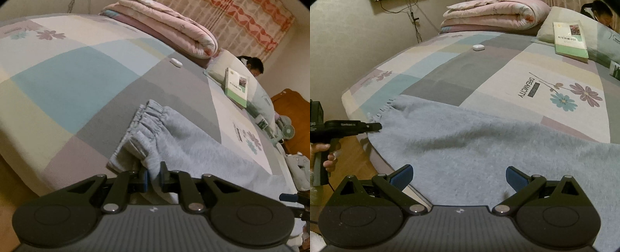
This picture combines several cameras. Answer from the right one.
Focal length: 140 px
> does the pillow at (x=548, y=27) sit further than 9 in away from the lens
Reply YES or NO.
YES.
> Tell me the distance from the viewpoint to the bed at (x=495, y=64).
Approximately 17.1 in.
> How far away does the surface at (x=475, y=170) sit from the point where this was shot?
Approximately 8.3 in.
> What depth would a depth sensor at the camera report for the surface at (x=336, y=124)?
Approximately 7.9 in.
